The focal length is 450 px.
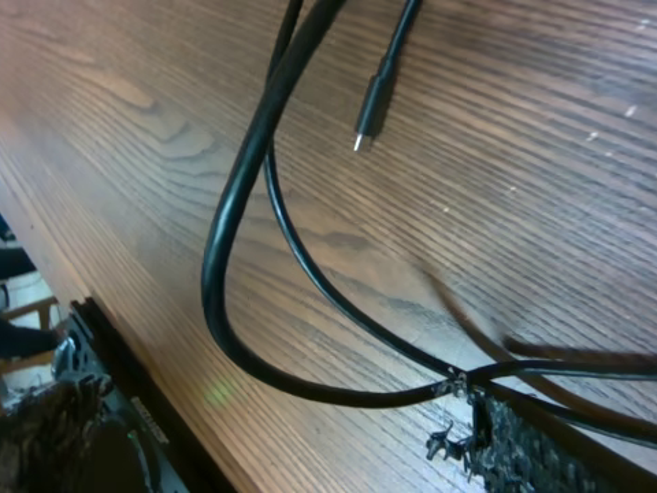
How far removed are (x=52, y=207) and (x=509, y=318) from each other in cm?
44.0

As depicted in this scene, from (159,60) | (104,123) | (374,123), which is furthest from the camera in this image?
(104,123)

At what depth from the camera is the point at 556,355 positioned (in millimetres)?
157

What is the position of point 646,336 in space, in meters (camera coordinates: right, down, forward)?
(0.094, 0.027, 0.140)

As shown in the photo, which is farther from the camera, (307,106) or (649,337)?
(307,106)

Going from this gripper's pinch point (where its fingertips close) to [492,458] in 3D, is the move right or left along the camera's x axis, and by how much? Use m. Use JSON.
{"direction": "right", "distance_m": 0.042}

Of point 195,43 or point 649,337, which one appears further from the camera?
point 195,43

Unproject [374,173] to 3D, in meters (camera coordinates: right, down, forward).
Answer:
(0.019, -0.031, 0.189)

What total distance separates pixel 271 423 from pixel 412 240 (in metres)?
0.14

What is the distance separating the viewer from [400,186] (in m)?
0.18

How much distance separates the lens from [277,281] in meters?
0.24

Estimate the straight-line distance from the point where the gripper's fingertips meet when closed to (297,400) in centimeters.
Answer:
15.3

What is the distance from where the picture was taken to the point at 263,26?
0.21 meters

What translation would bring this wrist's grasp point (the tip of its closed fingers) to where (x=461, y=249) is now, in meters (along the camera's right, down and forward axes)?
(0.058, -0.033, 0.076)

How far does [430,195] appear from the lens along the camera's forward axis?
175 millimetres

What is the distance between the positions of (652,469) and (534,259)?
0.07 metres

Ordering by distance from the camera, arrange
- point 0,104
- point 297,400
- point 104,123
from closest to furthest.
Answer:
point 297,400 < point 104,123 < point 0,104

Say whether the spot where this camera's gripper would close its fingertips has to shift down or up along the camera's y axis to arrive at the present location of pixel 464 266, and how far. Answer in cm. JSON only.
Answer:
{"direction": "up", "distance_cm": 2.7}

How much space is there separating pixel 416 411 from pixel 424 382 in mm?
15

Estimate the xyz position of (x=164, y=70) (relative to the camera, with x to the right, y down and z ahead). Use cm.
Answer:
(-10.4, -11.1, 27.1)

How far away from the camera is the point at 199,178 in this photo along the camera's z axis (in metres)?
0.27

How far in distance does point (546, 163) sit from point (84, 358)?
361 millimetres

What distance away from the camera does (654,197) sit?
0.13 metres

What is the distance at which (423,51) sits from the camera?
168 millimetres

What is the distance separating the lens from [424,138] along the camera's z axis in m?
0.17

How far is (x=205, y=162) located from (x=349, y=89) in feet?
0.35

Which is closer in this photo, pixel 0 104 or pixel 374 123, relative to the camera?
pixel 374 123
